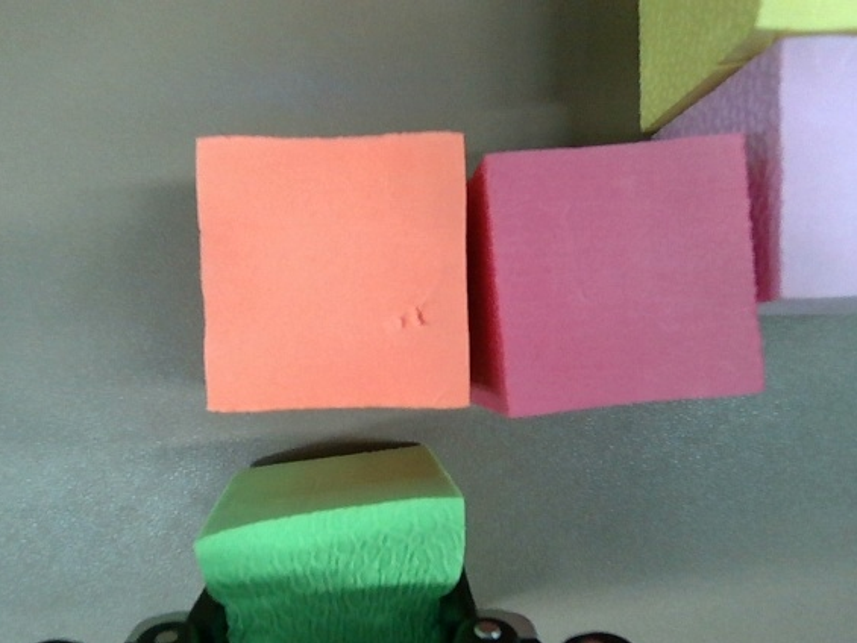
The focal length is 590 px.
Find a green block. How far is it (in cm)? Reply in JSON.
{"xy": [328, 557], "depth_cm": 12.3}
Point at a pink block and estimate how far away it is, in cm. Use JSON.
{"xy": [612, 287], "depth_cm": 12.9}
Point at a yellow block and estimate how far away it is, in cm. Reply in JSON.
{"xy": [696, 41], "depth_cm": 15.5}
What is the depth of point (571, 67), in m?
0.190
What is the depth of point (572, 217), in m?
0.129
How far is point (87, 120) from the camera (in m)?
0.186
